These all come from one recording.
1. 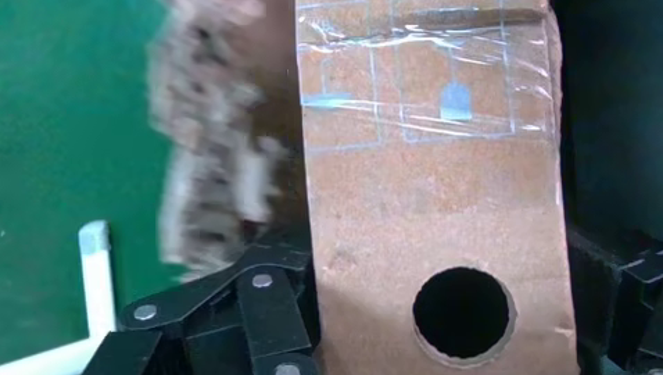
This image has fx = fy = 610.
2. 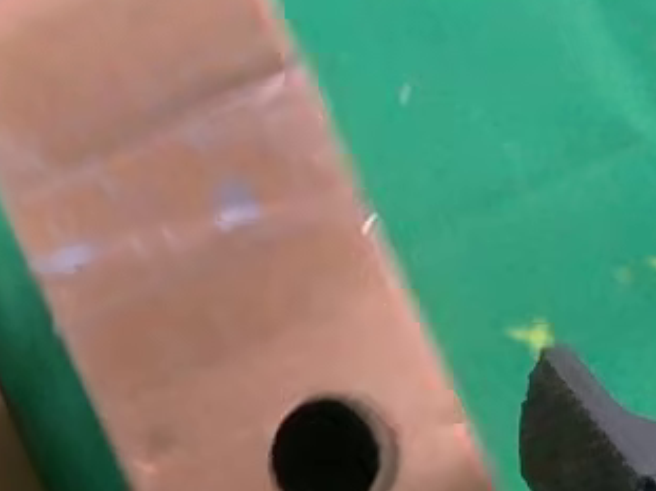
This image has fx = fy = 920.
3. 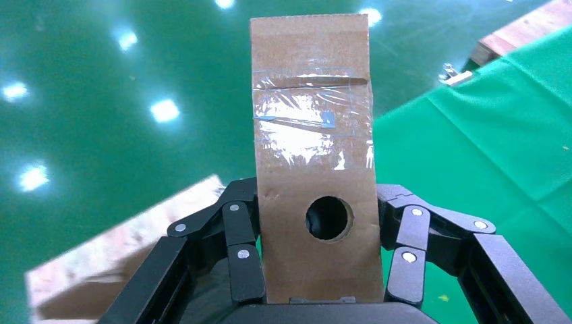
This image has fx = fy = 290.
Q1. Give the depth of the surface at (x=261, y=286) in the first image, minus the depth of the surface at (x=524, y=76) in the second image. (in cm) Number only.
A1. -21.5

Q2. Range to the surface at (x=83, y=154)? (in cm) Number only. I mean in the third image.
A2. 55.7

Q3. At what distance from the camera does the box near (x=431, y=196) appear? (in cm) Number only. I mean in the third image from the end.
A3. 12.6

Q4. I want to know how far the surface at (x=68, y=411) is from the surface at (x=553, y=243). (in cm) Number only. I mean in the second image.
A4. 17.7

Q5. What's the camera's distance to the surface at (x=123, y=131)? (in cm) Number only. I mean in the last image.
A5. 57.4

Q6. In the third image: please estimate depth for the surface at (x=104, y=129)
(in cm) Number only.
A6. 57.3

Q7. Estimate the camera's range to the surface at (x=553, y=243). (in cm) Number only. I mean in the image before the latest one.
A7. 33.6

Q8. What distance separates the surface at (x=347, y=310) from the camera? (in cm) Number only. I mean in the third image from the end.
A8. 13.0

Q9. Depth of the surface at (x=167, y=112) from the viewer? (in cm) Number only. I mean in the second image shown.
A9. 13.8

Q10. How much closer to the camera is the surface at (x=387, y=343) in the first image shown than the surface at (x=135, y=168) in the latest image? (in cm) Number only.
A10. 41.7

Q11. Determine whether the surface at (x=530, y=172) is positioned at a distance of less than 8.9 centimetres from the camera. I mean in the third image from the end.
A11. no

